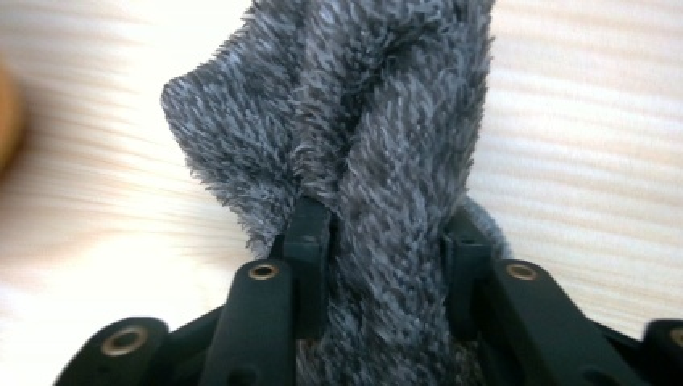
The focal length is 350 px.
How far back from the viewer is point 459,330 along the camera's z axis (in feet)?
0.260

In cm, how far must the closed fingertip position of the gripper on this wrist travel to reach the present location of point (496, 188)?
7.0

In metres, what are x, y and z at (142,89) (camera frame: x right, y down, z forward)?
(-0.098, -0.051, 0.172)

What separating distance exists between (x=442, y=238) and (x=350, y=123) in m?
0.035

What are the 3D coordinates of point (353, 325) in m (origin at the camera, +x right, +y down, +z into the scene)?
(0.003, 0.032, 0.083)

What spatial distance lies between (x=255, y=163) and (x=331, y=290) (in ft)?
0.136

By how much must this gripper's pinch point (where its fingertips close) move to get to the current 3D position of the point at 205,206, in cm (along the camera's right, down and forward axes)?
(-6.8, 0.0, 4.0)

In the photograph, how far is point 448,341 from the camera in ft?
0.257

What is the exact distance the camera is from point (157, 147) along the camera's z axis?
162 millimetres

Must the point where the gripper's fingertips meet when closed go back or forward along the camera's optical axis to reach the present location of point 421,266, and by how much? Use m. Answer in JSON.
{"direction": "back", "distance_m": 0.035}

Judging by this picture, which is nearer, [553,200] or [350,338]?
[350,338]

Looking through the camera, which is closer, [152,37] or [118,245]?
[118,245]

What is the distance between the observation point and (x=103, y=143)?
0.536 feet

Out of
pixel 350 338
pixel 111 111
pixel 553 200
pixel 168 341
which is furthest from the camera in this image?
pixel 111 111

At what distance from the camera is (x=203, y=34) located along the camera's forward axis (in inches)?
7.10

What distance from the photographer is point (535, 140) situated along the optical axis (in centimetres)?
15.6

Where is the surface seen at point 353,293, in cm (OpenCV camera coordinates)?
(0.3, 2.4, 8.3)

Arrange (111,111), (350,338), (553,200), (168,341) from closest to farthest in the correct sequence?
(168,341), (350,338), (553,200), (111,111)

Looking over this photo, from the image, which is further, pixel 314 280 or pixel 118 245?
pixel 118 245

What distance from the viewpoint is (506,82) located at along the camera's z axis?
6.51 inches

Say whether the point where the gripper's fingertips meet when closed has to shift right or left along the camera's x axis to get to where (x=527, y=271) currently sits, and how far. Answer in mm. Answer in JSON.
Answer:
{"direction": "right", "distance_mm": 30}

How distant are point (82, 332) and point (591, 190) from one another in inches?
8.55

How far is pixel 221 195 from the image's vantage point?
0.356 feet

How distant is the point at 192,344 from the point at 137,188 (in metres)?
0.116

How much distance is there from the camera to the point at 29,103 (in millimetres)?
172

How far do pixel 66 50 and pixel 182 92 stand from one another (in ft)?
0.455

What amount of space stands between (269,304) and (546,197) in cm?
13.3
